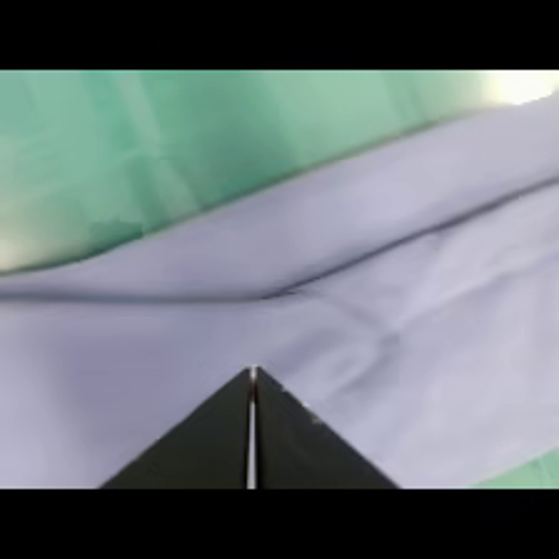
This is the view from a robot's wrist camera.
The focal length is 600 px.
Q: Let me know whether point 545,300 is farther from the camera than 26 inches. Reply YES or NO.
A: NO
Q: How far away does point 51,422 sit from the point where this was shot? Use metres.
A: 0.241
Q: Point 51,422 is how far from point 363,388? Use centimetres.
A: 13.4
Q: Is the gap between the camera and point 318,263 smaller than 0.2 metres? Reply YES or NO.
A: NO
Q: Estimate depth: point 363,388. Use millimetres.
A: 272
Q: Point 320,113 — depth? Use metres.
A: 0.266
